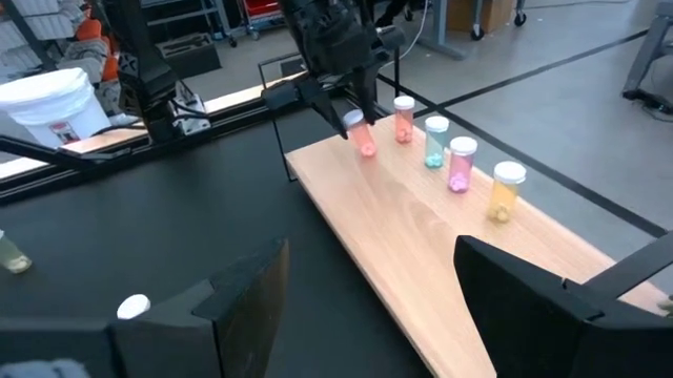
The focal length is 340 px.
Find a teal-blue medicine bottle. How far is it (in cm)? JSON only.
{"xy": [435, 122], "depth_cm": 41.0}
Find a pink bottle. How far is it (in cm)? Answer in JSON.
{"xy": [464, 145], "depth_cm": 36.5}
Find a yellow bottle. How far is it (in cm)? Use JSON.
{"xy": [510, 171], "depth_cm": 32.2}
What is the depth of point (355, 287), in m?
0.368
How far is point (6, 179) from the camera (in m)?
0.592
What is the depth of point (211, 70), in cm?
340.9
